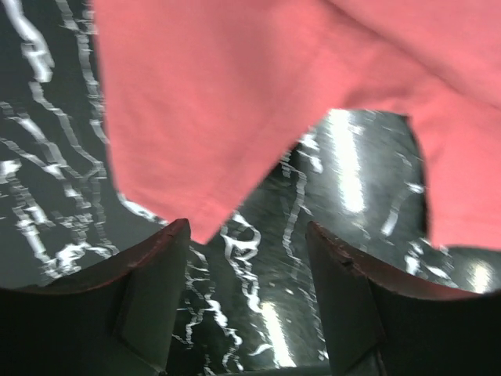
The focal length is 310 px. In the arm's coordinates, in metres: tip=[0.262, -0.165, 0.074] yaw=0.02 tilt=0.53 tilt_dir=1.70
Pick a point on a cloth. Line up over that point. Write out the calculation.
Cloth: at (216, 84)
Going straight down, the gripper lands at: (254, 188)
Gap right in the image ≈ -0.024 m
Gap up in the image ≈ 0.066 m
Image right, in the arm's axes = (cos(yaw), sin(yaw)) = (cos(0.02), sin(0.02)) = (1.000, 0.020)
Image up, in the arm's axes = (-sin(yaw), cos(yaw)) = (-0.020, 1.000)
Move = gap right * image right + gap up * image up = -0.024 * (1.000, 0.020) + 0.066 * (-0.020, 1.000) = (-0.025, 0.066) m
Target = tip + move = (0.262, -0.165) + (-0.025, 0.066) = (0.237, -0.099) m
Length of the move = sqrt((-0.025)^2 + 0.066^2) = 0.071 m
Lined up before moving (within 0.02 m)? 0.071 >= 0.02, so no
